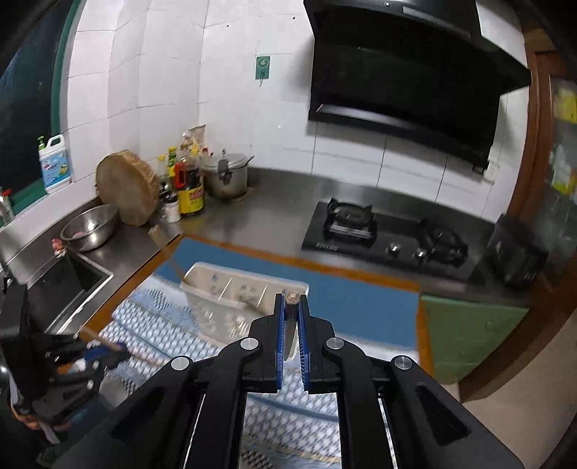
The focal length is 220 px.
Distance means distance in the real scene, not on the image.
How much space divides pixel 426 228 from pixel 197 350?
94.5 cm

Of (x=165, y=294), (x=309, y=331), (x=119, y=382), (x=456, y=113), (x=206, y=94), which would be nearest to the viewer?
(x=309, y=331)

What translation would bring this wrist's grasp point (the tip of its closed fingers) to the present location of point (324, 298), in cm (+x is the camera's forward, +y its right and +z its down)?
(36.6, 8.4, 8.6)

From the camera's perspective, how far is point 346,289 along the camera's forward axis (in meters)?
0.51

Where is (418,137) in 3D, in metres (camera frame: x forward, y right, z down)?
(0.766, 0.572, -0.474)

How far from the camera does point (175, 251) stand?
60.5 cm

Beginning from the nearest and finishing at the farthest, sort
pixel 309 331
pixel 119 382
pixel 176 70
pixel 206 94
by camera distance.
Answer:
pixel 309 331 → pixel 119 382 → pixel 176 70 → pixel 206 94

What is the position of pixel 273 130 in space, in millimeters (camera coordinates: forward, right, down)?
(981, -70, -561)

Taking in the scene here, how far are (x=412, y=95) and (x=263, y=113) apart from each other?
0.70m

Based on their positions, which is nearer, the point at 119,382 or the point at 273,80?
the point at 119,382

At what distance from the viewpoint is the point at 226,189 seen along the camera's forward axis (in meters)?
0.97

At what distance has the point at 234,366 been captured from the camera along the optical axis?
6.5 cm

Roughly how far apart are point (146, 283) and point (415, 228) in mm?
1064

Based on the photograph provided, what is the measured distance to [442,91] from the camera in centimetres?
58.9

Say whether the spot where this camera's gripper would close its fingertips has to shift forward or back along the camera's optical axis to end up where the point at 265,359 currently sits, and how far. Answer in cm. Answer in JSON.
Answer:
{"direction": "back", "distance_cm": 5.7}

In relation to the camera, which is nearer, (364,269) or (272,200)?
(364,269)

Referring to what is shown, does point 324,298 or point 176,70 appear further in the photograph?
point 176,70

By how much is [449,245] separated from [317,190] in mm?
672

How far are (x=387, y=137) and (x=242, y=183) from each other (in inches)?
28.19

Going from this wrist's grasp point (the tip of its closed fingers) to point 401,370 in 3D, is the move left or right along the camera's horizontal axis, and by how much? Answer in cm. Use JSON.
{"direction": "right", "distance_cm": 3.7}

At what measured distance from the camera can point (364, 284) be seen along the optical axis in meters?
0.52

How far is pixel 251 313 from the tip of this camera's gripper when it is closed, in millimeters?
185

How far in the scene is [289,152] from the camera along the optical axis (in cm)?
102.4

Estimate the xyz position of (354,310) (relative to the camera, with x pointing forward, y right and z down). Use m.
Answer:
(0.466, 0.149, 0.145)

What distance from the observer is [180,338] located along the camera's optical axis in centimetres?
38.0

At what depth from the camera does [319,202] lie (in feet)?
3.43

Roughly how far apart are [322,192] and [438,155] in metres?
0.62
